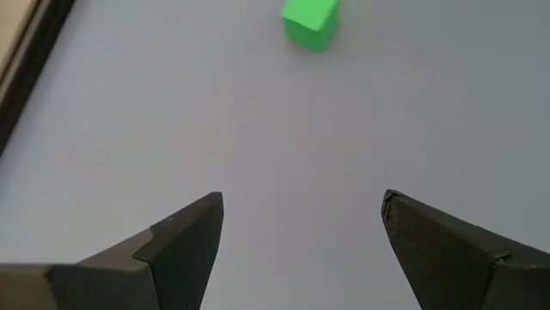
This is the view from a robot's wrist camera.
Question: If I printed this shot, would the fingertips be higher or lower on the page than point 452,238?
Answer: The fingertips are higher in the shot.

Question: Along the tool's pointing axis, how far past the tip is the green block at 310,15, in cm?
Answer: About 10.7 centimetres, forward only.

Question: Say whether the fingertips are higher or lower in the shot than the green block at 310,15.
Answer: The fingertips are lower in the shot.

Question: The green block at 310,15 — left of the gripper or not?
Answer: no

